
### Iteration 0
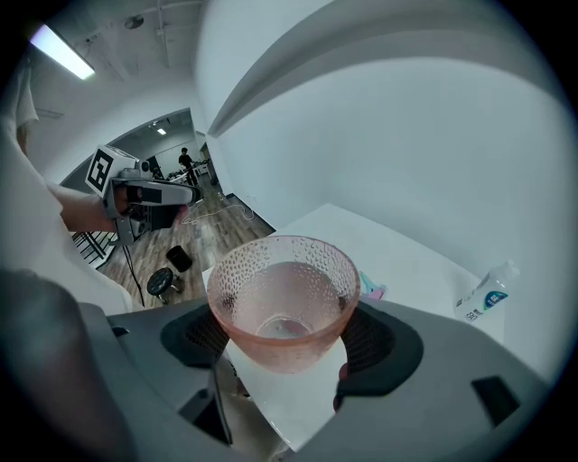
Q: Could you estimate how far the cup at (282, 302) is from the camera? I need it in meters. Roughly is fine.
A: 0.10 meters.

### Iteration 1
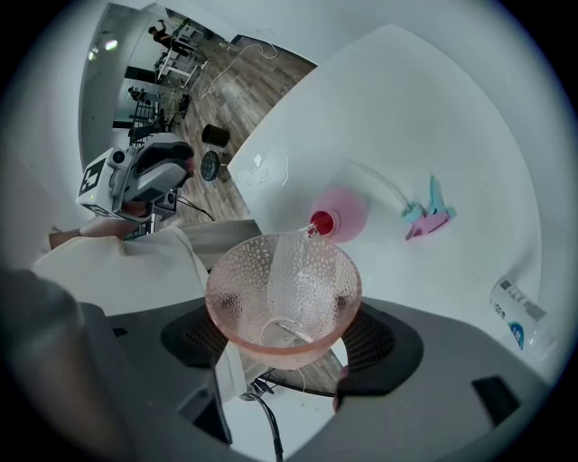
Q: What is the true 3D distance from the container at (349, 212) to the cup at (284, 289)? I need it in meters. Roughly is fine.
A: 0.09 meters.
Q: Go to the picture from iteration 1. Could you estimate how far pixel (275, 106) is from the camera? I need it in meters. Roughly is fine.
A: 0.27 meters.
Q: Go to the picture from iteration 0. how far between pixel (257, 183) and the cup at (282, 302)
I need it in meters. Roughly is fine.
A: 1.52 meters.

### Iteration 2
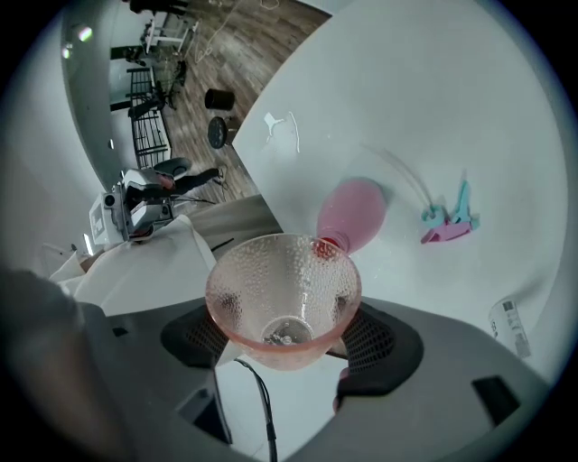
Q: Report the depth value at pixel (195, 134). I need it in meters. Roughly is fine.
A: 1.83 meters.
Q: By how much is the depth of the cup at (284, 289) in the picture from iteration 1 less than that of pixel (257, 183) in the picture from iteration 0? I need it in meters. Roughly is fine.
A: 1.37 meters.

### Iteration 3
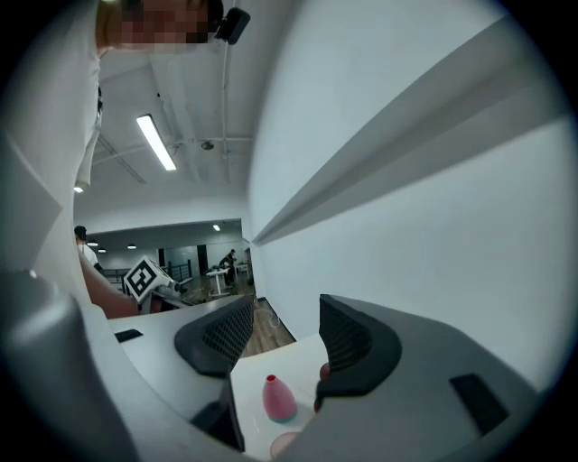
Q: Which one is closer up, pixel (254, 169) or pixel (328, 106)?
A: Pixel (328, 106).
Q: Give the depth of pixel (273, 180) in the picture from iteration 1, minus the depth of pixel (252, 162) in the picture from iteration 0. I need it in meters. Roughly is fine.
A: -1.03 meters.
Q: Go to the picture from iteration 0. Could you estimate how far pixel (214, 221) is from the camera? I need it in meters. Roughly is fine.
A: 2.35 meters.
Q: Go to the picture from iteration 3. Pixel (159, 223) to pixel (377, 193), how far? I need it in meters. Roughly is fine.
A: 4.22 meters.
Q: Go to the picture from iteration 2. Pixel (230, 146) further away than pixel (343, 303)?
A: Yes.
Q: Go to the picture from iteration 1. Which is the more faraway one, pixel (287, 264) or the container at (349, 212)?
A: The container at (349, 212).
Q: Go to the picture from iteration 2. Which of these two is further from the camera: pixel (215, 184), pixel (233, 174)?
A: Pixel (215, 184).
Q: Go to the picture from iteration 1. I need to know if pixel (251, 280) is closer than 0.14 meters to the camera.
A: Yes.
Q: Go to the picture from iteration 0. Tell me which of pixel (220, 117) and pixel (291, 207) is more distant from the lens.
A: Pixel (220, 117).
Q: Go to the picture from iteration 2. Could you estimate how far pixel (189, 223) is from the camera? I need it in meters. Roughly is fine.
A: 0.31 meters.
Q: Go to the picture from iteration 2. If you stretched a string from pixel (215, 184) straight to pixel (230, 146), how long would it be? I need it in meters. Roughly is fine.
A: 0.75 meters.
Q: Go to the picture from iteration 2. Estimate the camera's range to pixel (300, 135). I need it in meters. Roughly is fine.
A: 0.23 meters.
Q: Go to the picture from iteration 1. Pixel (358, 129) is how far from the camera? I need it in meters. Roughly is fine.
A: 0.20 meters.
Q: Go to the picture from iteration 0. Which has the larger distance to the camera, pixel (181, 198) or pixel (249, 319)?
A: Pixel (181, 198).
